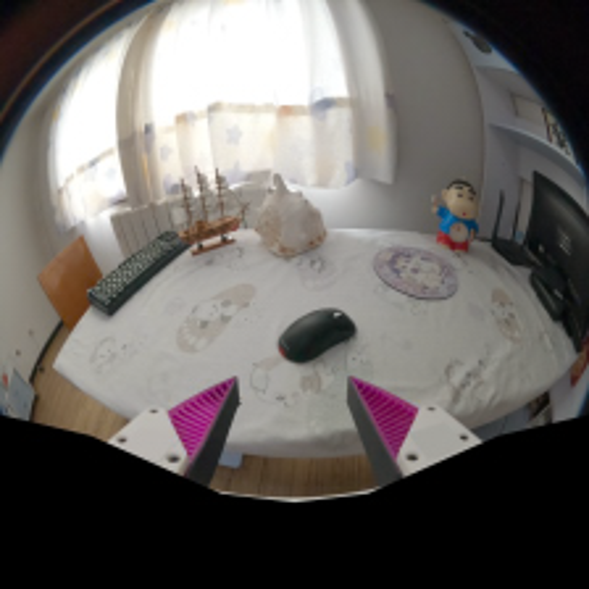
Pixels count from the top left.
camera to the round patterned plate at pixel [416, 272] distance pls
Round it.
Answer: Looks like 49 centimeters.
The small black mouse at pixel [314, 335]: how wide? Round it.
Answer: I'd say 6 centimeters.
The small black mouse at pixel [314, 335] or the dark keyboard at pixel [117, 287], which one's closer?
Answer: The small black mouse is nearer.
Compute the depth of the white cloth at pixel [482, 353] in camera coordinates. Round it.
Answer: About 29 centimeters.
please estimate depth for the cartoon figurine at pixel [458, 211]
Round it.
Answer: About 49 centimeters from the camera.
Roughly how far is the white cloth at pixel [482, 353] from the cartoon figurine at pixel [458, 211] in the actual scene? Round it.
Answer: Around 40 centimeters.
